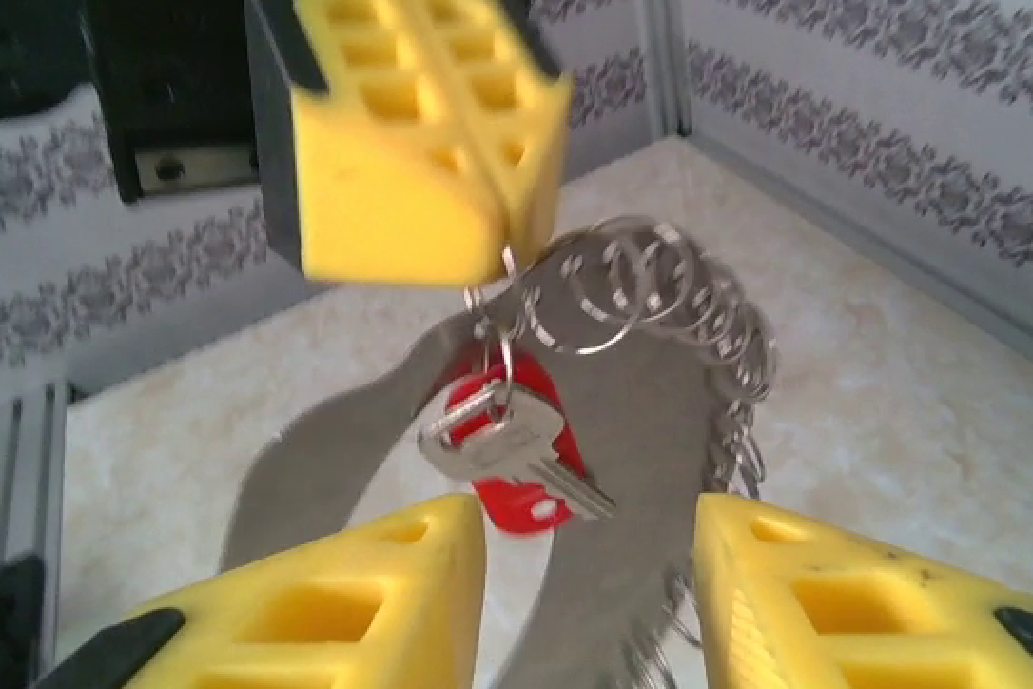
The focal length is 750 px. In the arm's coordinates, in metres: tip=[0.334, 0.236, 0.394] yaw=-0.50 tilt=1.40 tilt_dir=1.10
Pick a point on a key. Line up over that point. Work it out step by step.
Key: at (495, 440)
Going straight down, the gripper lands: below the image
Offset right in the image ~ -0.021 m
Offset up in the image ~ 0.036 m
Image right, in the arm's axes = (cos(yaw), sin(yaw)) = (cos(-0.50), sin(-0.50)) = (0.878, -0.479)
Image up, in the arm's axes = (-sin(yaw), cos(yaw)) = (0.479, 0.878)
Move = offset right * image right + offset up * image up = -0.021 * (0.878, -0.479) + 0.036 * (0.479, 0.878) = (-0.001, 0.042) m
New position = tip + move = (0.334, 0.236) + (-0.001, 0.042) = (0.333, 0.278) m
Length of the move = sqrt((-0.001)**2 + 0.042**2) = 0.042 m
Lined up to begin with (within 0.02 m)? 0.042 >= 0.02, so no
